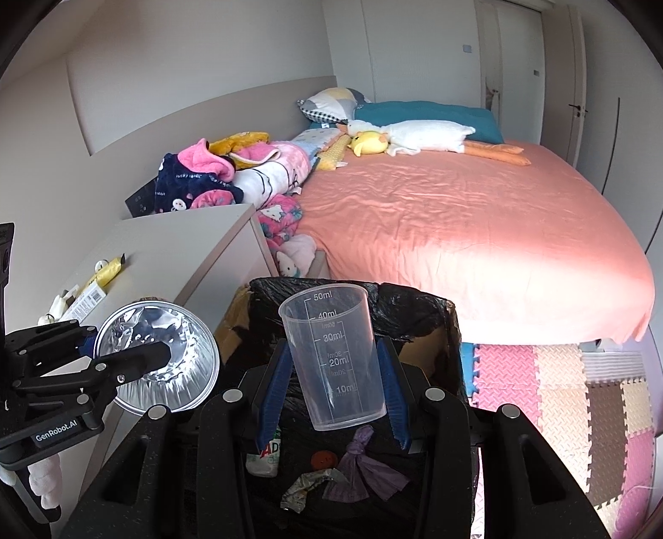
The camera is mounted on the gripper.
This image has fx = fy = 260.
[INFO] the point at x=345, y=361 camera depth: 0.096 metres
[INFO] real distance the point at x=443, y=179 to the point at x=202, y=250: 1.022 metres
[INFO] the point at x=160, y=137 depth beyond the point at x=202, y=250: 0.302 metres
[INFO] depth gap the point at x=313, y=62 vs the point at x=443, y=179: 0.681 metres
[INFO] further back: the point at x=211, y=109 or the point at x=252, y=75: The point at x=252, y=75
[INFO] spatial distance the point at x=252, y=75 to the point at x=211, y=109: 0.413 metres
